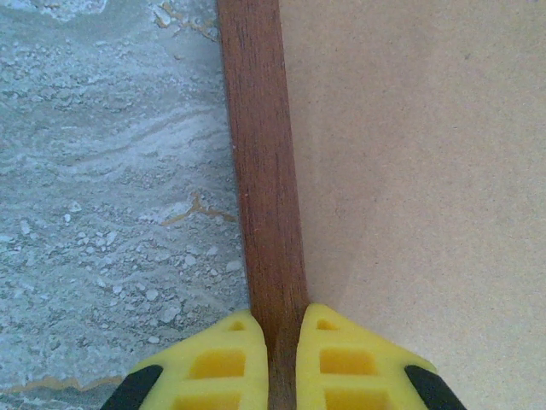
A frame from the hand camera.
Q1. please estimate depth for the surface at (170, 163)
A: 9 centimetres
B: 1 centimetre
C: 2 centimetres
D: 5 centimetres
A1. A

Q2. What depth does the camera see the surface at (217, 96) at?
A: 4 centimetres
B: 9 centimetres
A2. B

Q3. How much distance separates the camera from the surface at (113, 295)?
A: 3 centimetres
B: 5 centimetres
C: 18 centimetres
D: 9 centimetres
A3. D

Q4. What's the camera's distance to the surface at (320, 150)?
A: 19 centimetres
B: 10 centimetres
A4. B

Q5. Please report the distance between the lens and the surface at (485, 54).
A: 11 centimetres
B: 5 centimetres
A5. A

